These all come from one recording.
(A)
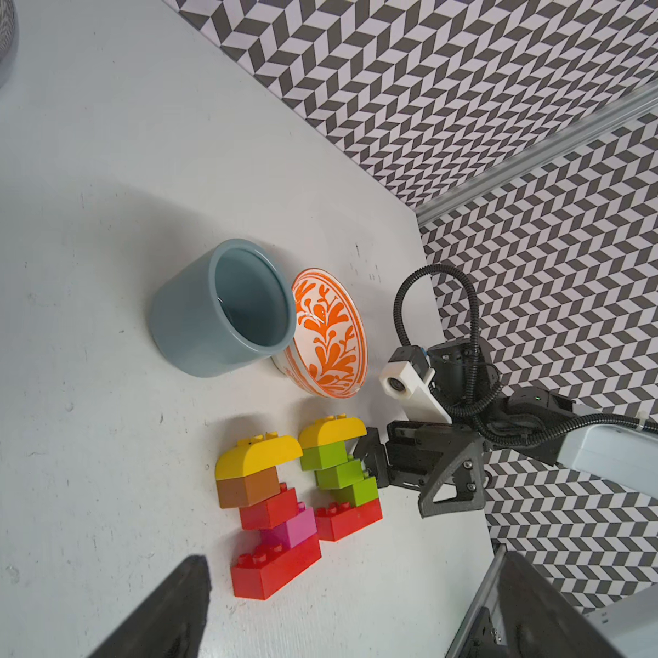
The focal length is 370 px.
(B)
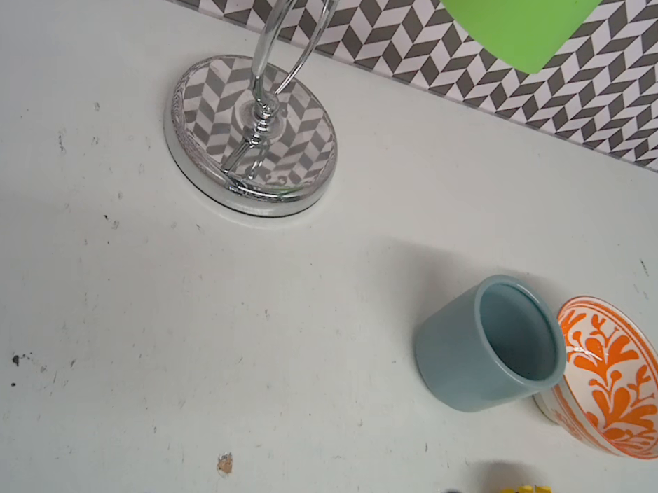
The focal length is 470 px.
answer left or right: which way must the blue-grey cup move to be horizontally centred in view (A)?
right
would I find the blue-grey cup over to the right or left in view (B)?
right
